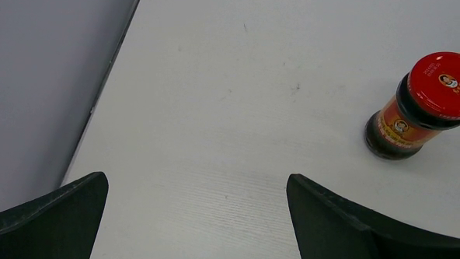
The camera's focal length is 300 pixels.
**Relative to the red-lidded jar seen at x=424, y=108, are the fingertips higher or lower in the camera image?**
lower

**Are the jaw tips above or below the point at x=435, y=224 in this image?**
above

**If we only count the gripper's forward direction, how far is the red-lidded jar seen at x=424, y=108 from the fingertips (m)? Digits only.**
0.11

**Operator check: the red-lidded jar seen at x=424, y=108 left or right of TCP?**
right

